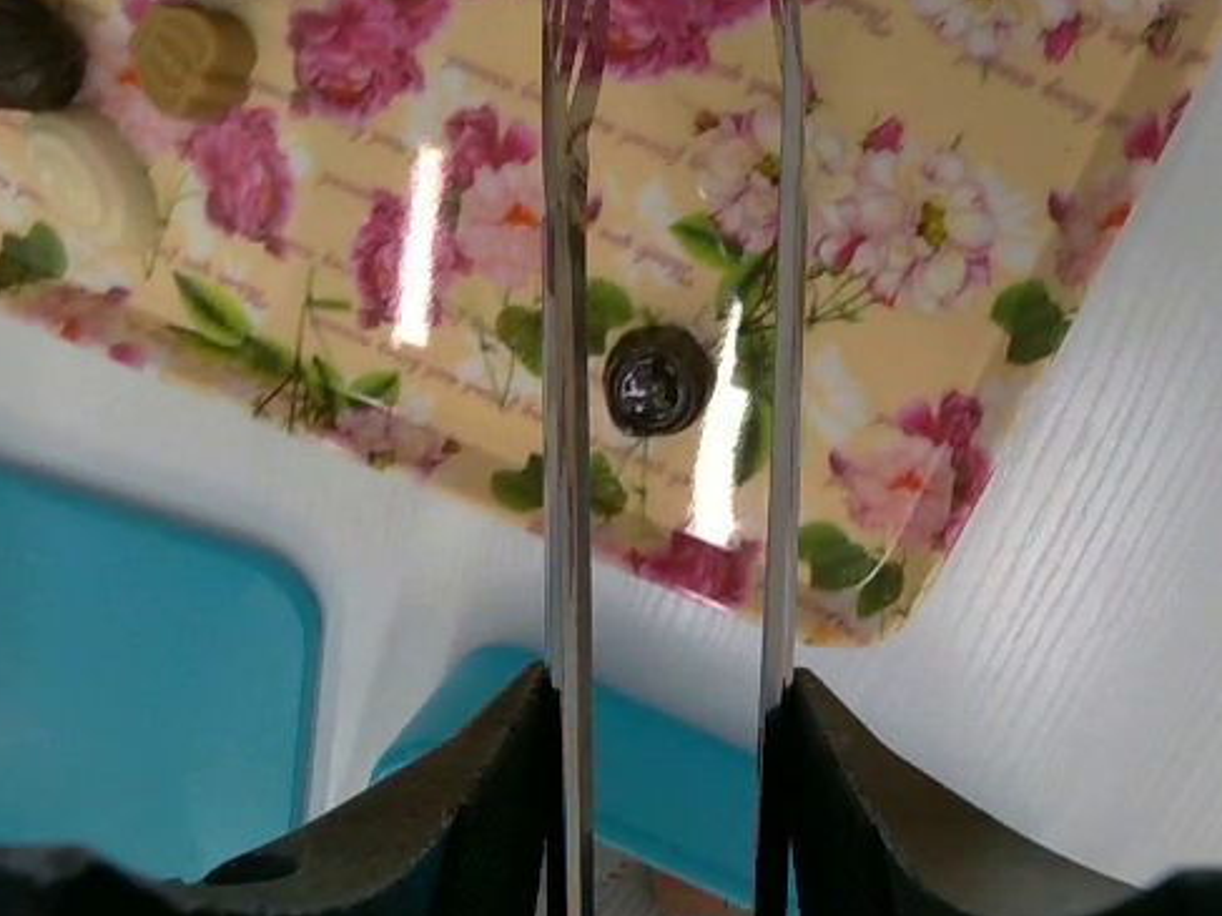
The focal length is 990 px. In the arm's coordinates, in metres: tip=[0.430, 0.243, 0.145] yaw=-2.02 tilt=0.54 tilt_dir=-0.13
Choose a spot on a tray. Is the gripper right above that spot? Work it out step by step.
Tray: pixel (959, 191)
Going straight down, the gripper lands at: (759, 476)
Error right in the image ≈ 0.044 m
Error up in the image ≈ 0.071 m
Image right, in the arm's axes = (cos(yaw), sin(yaw)) = (cos(-2.02), sin(-2.02)) = (-0.434, -0.901)
Image up, in the arm's axes = (-sin(yaw), cos(yaw)) = (0.901, -0.434)
Move = error right × image right + error up × image up = 0.044 × (-0.434, -0.901) + 0.071 × (0.901, -0.434) = (0.045, -0.070) m
Target = tip + move = (0.430, 0.243) + (0.045, -0.070) = (0.475, 0.173) m
Distance to move = √(0.045² + (-0.070)²) = 0.083 m
Lined up (within 0.02 m)? 0.083 ≥ 0.02, so no
